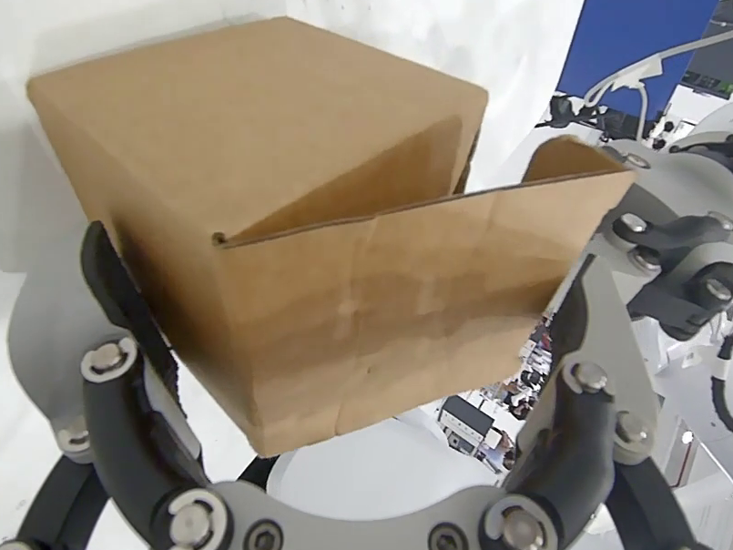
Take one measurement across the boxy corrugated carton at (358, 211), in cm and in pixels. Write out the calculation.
Actual size ≈ 12.0 cm
Edges: (290, 18), (425, 401)
Size in the image = sqrt((425 - 290)^2 + (401 - 18)^2) = 406 px
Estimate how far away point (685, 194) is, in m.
0.158
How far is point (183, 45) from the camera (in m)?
0.118
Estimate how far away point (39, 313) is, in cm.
8.1
